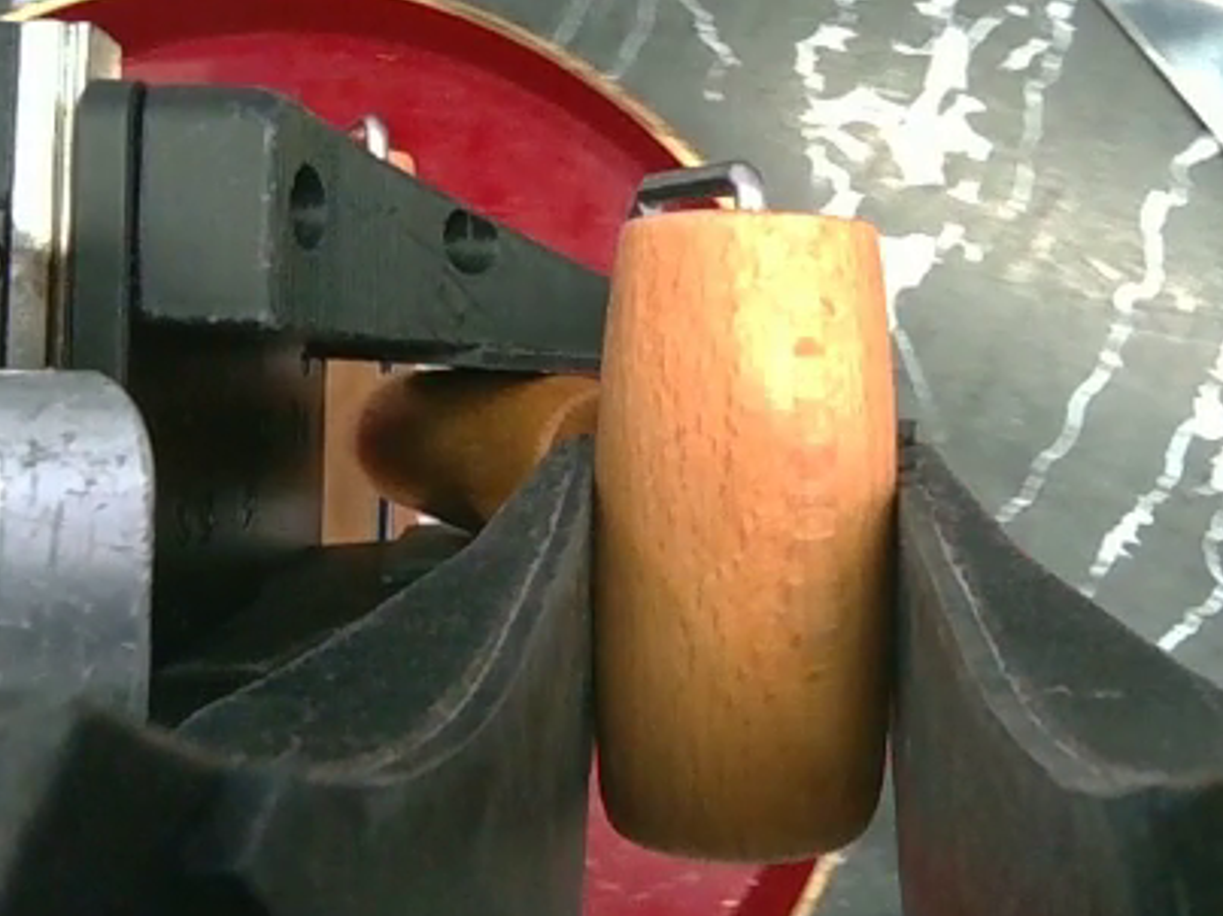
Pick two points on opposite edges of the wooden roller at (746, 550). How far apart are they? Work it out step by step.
Real size ≈ 5.9 cm
Edge pixels: (746, 213), (746, 859)
Size in pixels = 859 - 213 = 646 px
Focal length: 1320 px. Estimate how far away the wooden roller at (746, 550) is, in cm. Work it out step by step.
Distance from the camera = focal length × real size / size in pixels = 1320 × 5.9 / 646 = 12.1 cm
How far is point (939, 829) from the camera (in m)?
0.10
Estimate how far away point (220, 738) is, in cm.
7.1
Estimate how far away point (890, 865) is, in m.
0.33
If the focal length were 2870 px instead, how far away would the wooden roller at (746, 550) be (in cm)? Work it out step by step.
Distance from the camera = focal length × real size / size in pixels = 2870 × 5.9 / 646 = 26.2 cm
